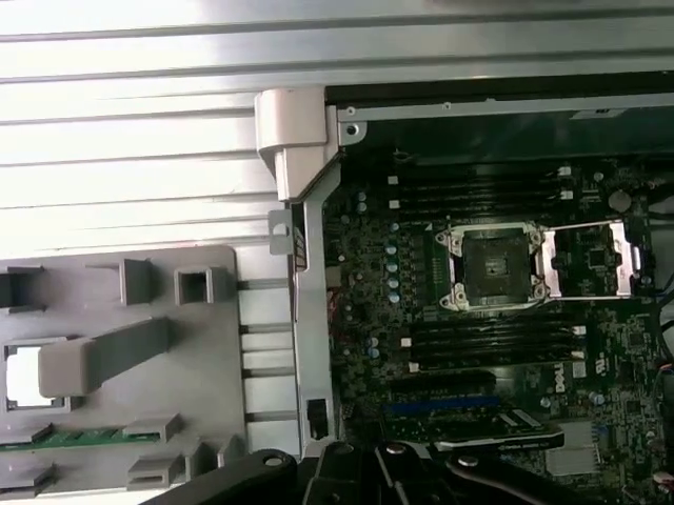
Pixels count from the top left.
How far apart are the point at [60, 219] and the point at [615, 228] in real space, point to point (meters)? About 0.470 m
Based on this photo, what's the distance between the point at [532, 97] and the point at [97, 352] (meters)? About 0.286 m
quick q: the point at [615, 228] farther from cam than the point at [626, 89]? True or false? True
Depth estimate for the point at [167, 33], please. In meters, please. About 0.385 m
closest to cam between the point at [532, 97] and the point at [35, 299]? The point at [532, 97]
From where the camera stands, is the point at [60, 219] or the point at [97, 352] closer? The point at [97, 352]
